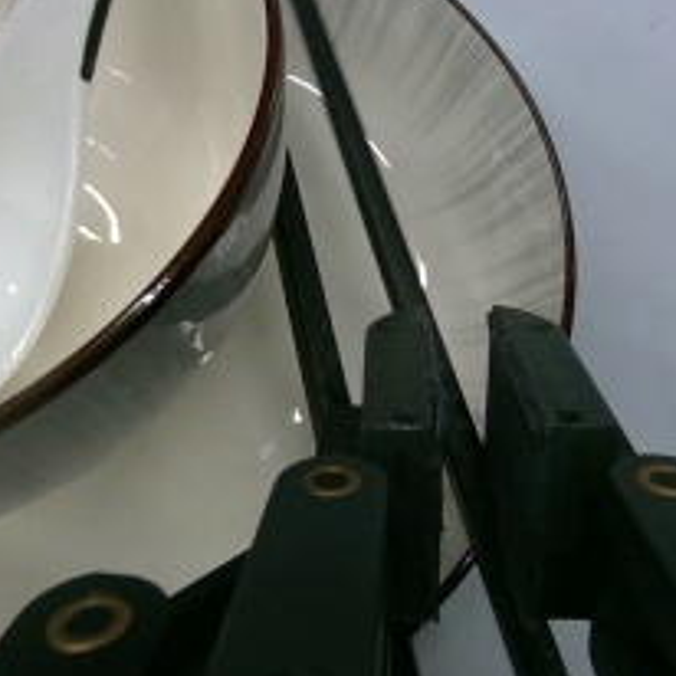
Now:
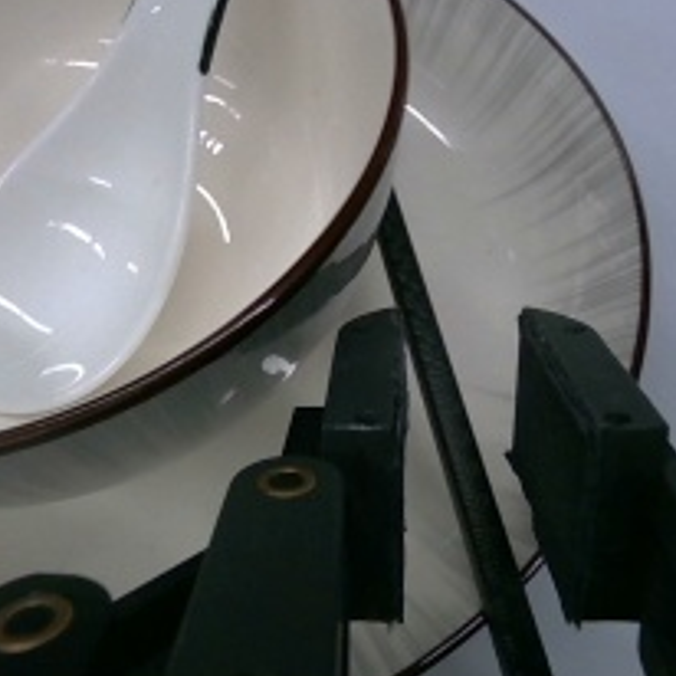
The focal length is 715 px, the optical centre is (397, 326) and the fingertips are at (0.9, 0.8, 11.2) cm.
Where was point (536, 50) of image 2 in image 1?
[476, 53]
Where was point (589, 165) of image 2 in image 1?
[527, 179]
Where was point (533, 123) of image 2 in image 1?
[470, 132]
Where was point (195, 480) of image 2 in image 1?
[99, 500]
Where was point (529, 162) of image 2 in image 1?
[468, 172]
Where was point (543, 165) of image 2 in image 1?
[482, 176]
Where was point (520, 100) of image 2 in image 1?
[458, 106]
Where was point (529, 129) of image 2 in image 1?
[466, 139]
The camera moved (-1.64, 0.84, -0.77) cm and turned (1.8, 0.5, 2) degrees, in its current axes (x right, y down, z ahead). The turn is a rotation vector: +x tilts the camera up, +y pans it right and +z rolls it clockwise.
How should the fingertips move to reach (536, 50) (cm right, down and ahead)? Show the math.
Same point in image 1: (476, 53)
Lens distortion: small
Corrected for the turn = (476, 53) rotated by (-1.8, -0.5, -2) degrees = (460, 76)
Disparity in x = 460 - 536 = -76 px
Pixels from centre = 460 - 397 = 63 px
Depth = (focal length * move right - pixels from centre * move ahead) / disparity = (715 * (-1.64) - 63 * (-0.77)) / (-76) = (-1172.6 - (-48.51)) / (-76) = -1124.09 / (-76) = 14.8 cm
Right of the camera = (x - centre x) * depth / focal length = (536 - 397) * 14.8 / 715 = 2.9 cm
Down from the camera = (y - centre y) * depth / focal length = (50 - 326) * 14.8 / 715 = -5.7 cm
From the fingertips = (right, down, depth) - fingertips = (2.9, -5.7, 14.8) - (0.9, 0.8, 11.2) = (2.0, -6.5, 3.6) cm
Would the fingertips close on that exact spot? no
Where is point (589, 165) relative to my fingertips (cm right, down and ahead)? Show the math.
Same point in image 1: (527, 179)
Lens distortion: small
Corrected for the turn = (527, 179) rotated by (-1.8, -0.5, -2) degrees = (515, 198)
Disparity in x = 515 - 589 = -74 px
Pixels from centre = 515 - 397 = 118 px
Depth = (focal length * move right - pixels from centre * move ahead) / disparity = (715 * (-1.64) - 118 * (-0.77)) / (-74) = (-1172.6 - (-90.86)) / (-74) = -1081.74 / (-74) = 14.6 cm
Right of the camera = (x - centre x) * depth / focal length = (589 - 397) * 14.6 / 715 = 3.9 cm
Down from the camera = (y - centre y) * depth / focal length = (165 - 326) * 14.6 / 715 = -3.3 cm
From the fingertips = (right, down, depth) - fingertips = (3.9, -3.3, 14.6) - (0.9, 0.8, 11.2) = (3.0, -4.1, 3.4) cm
Would the fingertips close on that exact spot? no
